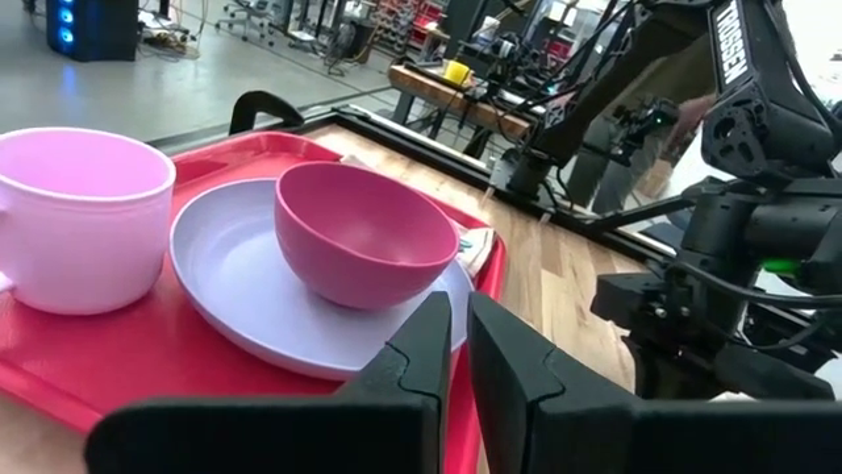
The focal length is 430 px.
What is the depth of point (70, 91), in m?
2.368
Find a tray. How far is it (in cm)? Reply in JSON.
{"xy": [88, 364], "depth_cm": 24.1}
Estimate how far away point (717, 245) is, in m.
0.308
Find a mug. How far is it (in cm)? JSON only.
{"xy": [86, 178], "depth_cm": 27.8}
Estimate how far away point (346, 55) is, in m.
5.001
